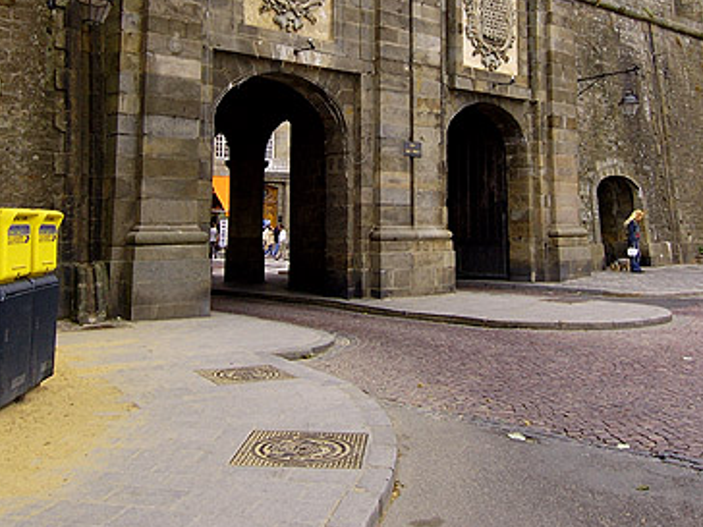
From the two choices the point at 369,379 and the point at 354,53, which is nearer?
the point at 369,379

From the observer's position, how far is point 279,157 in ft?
127

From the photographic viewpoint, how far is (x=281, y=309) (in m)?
13.4

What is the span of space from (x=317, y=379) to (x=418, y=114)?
28.5 feet

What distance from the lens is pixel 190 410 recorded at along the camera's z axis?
18.5 ft

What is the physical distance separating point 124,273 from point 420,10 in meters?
7.79

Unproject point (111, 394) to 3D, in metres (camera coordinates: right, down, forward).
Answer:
(-1.93, 1.03, 6.15)

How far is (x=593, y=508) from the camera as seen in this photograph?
4.04 meters

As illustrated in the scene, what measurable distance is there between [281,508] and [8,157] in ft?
27.6

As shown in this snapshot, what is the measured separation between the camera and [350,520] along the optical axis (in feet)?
11.7

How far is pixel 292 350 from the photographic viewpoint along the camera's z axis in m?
8.35

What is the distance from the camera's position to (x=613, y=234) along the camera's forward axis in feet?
72.2

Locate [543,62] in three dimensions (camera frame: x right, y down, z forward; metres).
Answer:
(4.51, -4.72, 16.95)

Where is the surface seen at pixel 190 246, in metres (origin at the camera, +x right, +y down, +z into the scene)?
(-2.40, -0.29, 11.14)

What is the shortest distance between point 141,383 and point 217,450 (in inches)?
88.4

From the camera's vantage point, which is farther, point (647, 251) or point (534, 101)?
point (647, 251)

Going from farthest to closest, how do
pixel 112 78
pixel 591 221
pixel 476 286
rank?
pixel 591 221
pixel 476 286
pixel 112 78

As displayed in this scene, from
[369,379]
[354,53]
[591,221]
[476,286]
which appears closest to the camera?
[369,379]

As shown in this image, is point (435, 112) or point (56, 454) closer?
point (56, 454)

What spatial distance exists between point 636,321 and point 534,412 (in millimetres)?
5052

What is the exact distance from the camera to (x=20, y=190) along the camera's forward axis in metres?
10.4

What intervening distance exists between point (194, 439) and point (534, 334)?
613 cm

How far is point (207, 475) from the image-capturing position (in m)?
4.15
